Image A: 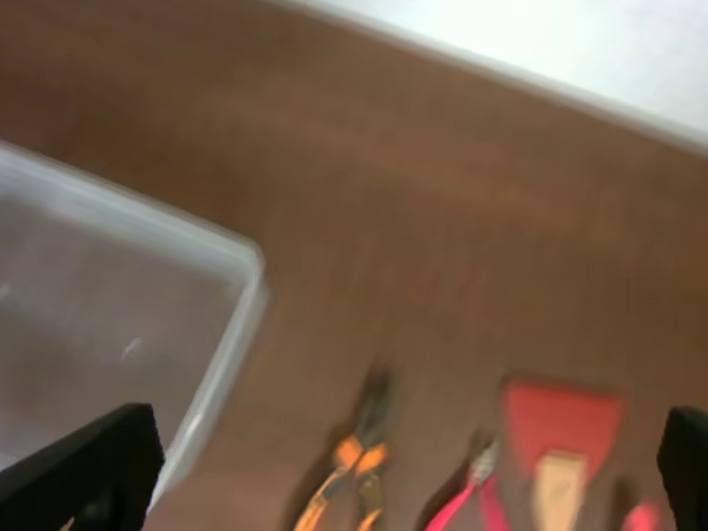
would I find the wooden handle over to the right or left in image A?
Right
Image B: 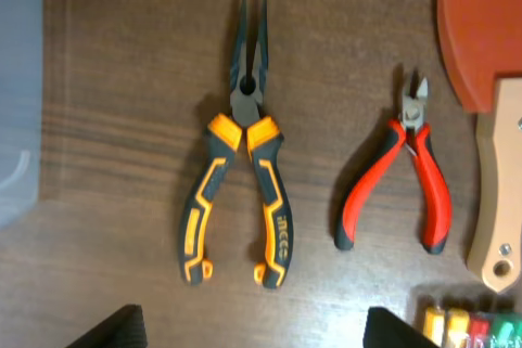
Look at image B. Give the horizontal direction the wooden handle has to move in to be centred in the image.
Left
